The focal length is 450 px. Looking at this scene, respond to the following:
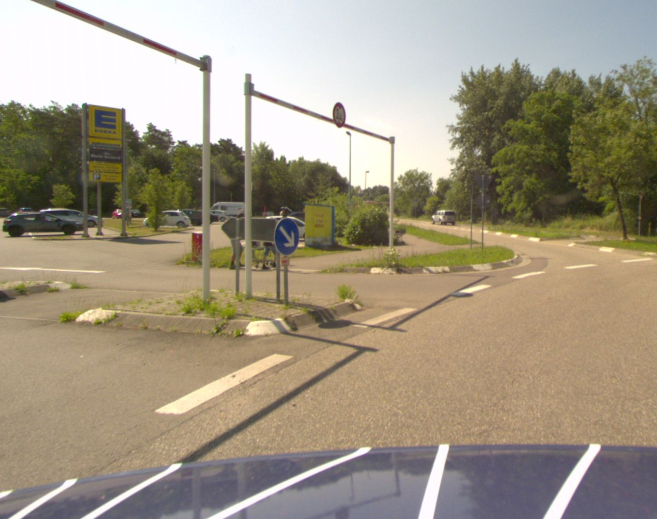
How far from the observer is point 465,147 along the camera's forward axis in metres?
53.7

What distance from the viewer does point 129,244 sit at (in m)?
27.5

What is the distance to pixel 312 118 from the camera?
971cm

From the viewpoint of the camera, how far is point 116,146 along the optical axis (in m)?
31.2

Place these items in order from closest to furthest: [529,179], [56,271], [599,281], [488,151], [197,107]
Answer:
[197,107] → [599,281] → [56,271] → [529,179] → [488,151]

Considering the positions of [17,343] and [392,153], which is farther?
[392,153]

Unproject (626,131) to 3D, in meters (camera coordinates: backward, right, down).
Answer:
(-18.22, 14.22, -6.06)

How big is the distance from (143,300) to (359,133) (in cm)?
607

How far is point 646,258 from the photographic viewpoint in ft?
47.2

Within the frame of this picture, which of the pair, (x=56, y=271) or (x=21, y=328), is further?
(x=56, y=271)

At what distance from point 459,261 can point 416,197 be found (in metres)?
61.8

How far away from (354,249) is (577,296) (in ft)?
49.1

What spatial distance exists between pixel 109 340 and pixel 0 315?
3.74m

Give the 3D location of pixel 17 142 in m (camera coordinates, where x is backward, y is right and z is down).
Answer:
(-91.61, -50.45, -20.50)

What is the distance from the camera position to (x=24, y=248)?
26.1 meters

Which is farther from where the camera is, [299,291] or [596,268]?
[596,268]

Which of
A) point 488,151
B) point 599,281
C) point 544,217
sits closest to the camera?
point 599,281

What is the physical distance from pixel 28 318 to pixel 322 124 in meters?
6.21

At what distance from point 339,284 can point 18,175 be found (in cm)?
8999

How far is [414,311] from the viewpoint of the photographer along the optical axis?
7.87 meters

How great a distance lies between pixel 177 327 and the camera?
720cm

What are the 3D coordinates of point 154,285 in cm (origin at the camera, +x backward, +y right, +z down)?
(-1296, -409, 60)

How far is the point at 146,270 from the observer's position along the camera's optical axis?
16470 millimetres
